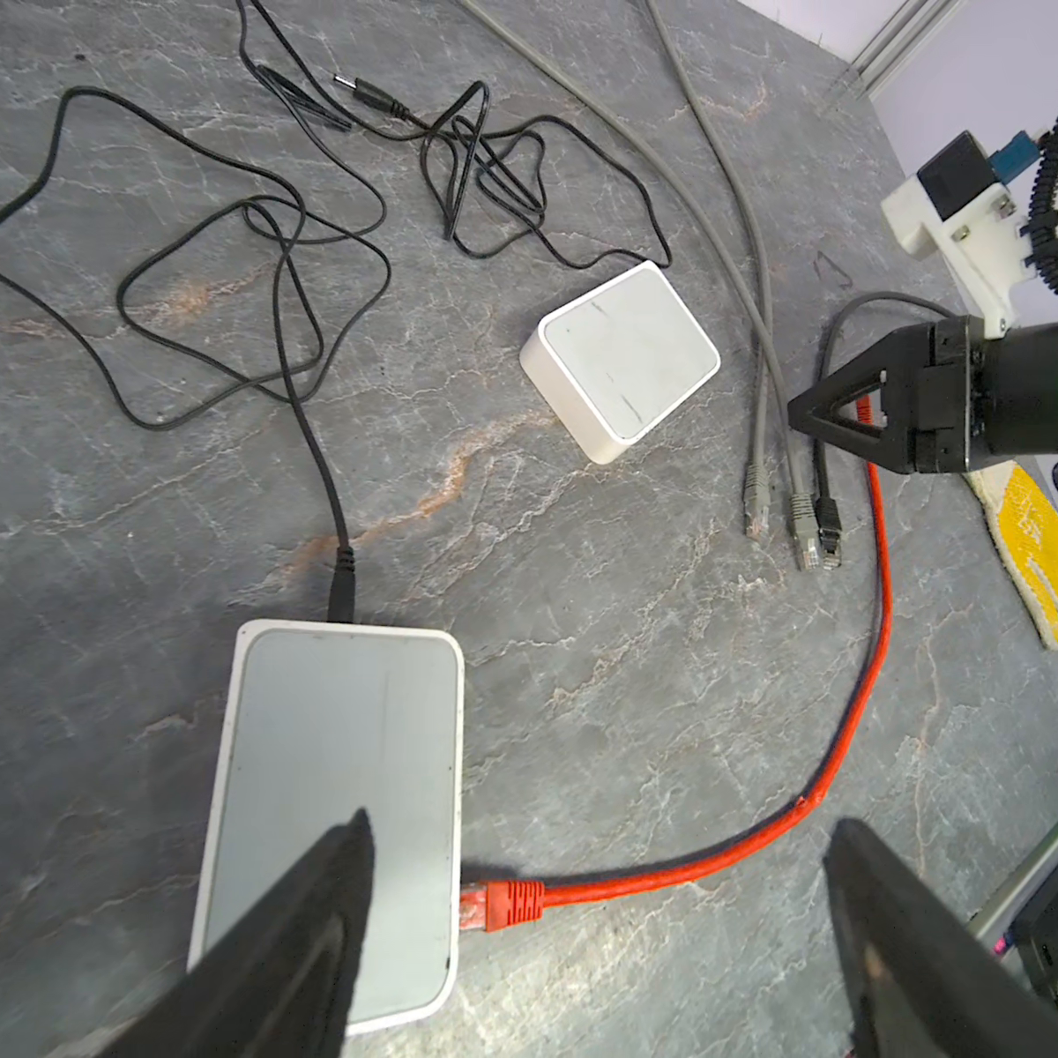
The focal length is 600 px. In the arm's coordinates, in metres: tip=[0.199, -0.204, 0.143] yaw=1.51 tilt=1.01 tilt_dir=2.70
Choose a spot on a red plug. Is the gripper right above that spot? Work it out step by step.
Red plug: at (507, 901)
Going straight down, the gripper lands at: (393, 848)
Offset right in the picture ≈ 0.041 m
Offset up in the picture ≈ -0.017 m
Picture right, in the arm's axes = (cos(yaw), sin(yaw)) = (cos(1.51), sin(1.51)) = (0.061, 0.998)
Picture up, in the arm's axes = (-sin(yaw), cos(yaw)) = (-0.998, 0.061)
Move = offset right × picture right + offset up × picture up = 0.041 × (0.061, 0.998) + (-0.017) × (-0.998, 0.061) = (0.019, 0.040) m
New position = tip + move = (0.199, -0.204) + (0.019, 0.040) = (0.218, -0.164) m
Length of the move = √(0.019² + 0.040²) = 0.044 m
Lined up (within 0.02 m)? 0.044 ≥ 0.02, so no
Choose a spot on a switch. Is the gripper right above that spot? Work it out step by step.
Switch: at (335, 760)
Going straight down, the gripper lands at: (393, 848)
Offset right in the picture ≈ -0.020 m
Offset up in the picture ≈ 0.022 m
Picture right, in the arm's axes = (cos(yaw), sin(yaw)) = (cos(1.51), sin(1.51)) = (0.061, 0.998)
Picture up, in the arm's axes = (-sin(yaw), cos(yaw)) = (-0.998, 0.061)
Move = offset right × picture right + offset up × picture up = -0.020 × (0.061, 0.998) + 0.022 × (-0.998, 0.061) = (-0.023, -0.019) m
New position = tip + move = (0.199, -0.204) + (-0.023, -0.019) = (0.176, -0.223) m
Length of the move = √((-0.023)² + (-0.019)²) = 0.030 m
Lined up (within 0.02 m)? 0.030 ≥ 0.02, so no
